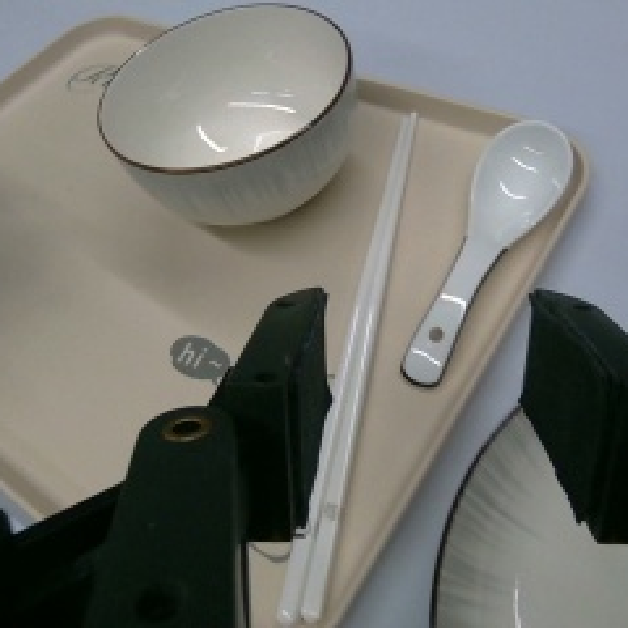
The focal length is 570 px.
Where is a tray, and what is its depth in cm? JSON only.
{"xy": [19, 325], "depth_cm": 27.5}
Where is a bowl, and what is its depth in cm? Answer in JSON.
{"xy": [226, 103], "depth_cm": 30.2}
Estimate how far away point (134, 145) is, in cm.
26.4
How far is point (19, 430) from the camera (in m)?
0.245
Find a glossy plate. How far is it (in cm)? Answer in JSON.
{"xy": [527, 574], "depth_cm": 18.2}
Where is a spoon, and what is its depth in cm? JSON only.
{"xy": [524, 168], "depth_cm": 25.9}
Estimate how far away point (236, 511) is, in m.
0.057
